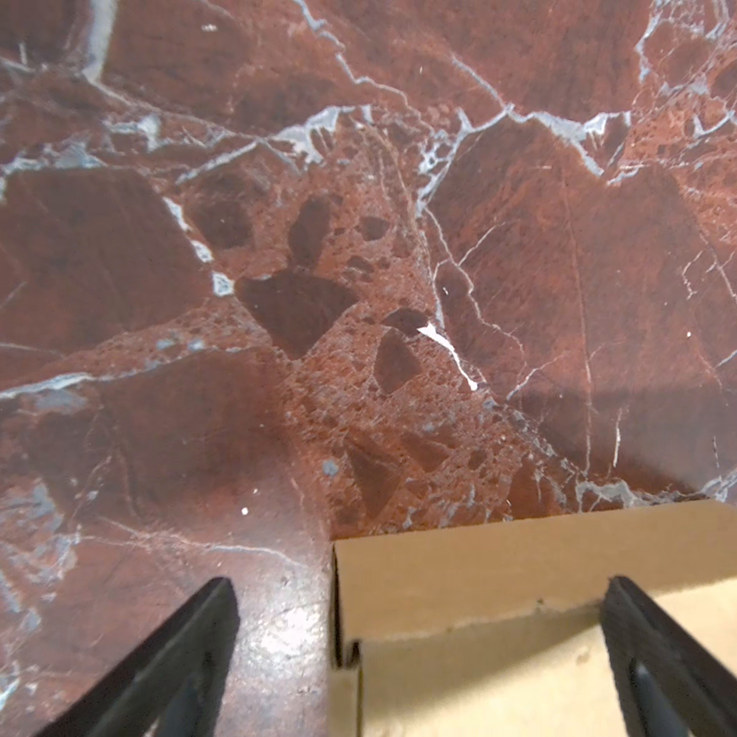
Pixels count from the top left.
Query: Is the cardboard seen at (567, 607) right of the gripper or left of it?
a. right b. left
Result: a.
